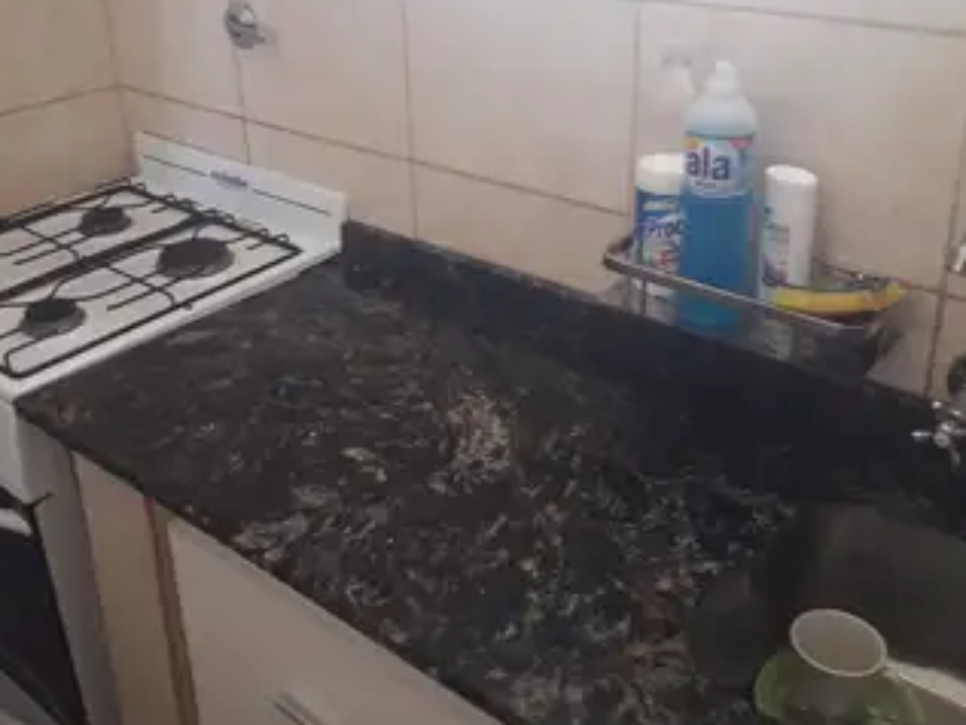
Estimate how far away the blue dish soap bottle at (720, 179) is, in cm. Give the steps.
Edges: (724, 60), (714, 332)
Real span ~ 27.8 cm
Span in the image = sqrt((724 - 714)**2 + (332 - 60)**2) = 272 px
Focal length ~ 1080 px
Depth = focal length * real span / span in the image = 1080 * 27.8 / 272 = 110.4 cm
